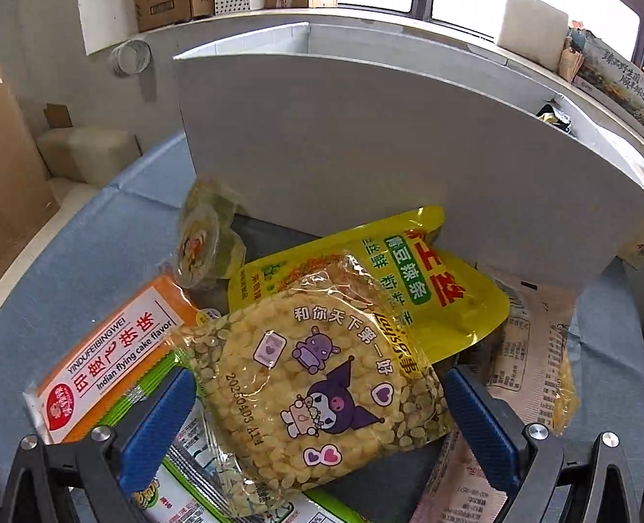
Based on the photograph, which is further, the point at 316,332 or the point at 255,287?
the point at 255,287

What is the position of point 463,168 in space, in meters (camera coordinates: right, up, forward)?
(0.067, 0.045, 0.127)

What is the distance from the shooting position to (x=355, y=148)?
0.467 feet

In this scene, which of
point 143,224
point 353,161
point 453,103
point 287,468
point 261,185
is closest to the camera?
point 287,468

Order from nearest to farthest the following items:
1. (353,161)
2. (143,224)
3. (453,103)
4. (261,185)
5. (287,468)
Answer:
(287,468) < (453,103) < (353,161) < (261,185) < (143,224)

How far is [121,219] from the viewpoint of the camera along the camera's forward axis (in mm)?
212

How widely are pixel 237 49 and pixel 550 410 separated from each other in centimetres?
29.7

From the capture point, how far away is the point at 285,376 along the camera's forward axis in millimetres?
102

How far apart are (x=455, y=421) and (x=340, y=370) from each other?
0.154 ft

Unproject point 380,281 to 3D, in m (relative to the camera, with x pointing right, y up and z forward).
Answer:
(0.025, -0.009, 0.127)

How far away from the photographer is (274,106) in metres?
0.14

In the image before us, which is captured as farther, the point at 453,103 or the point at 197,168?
the point at 197,168

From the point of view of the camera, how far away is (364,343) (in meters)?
0.10

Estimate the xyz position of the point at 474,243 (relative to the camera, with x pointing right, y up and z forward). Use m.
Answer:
(0.087, 0.012, 0.154)

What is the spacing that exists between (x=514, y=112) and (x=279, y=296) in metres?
0.13

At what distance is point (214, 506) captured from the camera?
0.08 m

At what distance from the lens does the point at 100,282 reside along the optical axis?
0.560ft

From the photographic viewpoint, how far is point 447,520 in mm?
73

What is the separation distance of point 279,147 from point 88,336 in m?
0.16

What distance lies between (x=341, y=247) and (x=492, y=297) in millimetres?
74

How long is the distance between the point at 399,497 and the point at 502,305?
97 millimetres

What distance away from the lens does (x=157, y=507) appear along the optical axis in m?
0.08

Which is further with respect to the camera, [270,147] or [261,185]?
[261,185]
